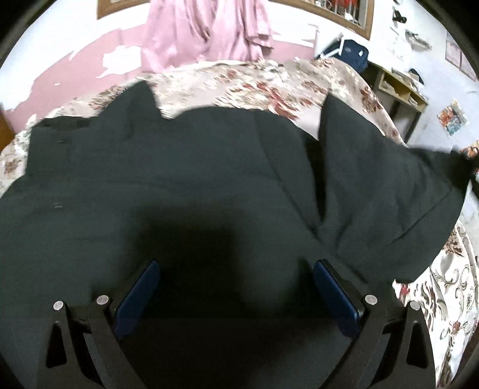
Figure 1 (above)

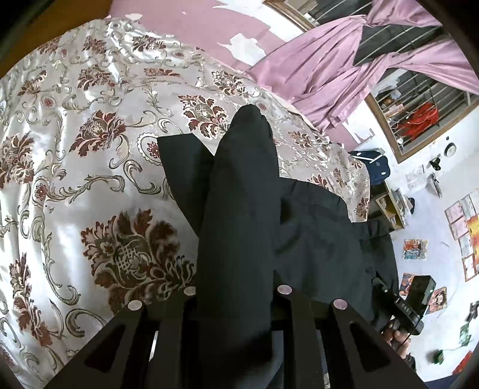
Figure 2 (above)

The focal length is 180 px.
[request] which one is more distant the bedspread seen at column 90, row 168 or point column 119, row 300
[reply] Looks like the bedspread seen at column 90, row 168.
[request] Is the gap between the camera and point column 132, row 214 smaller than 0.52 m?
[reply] Yes.
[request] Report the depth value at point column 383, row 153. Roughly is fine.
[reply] 1.18 m, roughly.
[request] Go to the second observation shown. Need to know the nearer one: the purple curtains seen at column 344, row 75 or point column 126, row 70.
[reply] It's point column 126, row 70.
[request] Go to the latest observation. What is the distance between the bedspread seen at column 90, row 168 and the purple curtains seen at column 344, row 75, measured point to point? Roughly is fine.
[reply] Roughly 1.24 m in a straight line.
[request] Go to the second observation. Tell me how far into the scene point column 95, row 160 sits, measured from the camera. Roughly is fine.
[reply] 0.24 m or so.
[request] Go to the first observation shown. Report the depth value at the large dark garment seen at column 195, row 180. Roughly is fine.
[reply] The camera is 0.15 m from the large dark garment seen at column 195, row 180.
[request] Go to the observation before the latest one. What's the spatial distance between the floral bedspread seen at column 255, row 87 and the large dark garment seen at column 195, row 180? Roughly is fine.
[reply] About 0.28 m, straight-line.
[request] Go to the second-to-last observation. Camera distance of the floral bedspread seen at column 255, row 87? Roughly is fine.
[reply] Roughly 0.30 m from the viewpoint.
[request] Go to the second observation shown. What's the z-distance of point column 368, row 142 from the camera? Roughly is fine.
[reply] I'd estimate 1.16 m.
